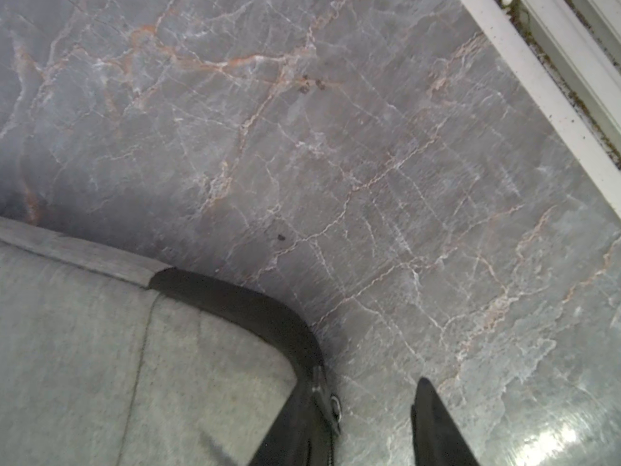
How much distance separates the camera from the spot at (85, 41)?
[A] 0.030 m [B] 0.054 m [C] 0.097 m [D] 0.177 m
D

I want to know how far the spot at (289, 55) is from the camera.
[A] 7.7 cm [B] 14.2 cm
B

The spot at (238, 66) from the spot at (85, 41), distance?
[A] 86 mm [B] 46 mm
A

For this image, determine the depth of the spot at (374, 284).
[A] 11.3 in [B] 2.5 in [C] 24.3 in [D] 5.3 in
D

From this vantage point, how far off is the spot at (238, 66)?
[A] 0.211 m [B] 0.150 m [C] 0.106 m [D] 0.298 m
B

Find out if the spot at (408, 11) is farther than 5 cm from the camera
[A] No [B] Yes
B

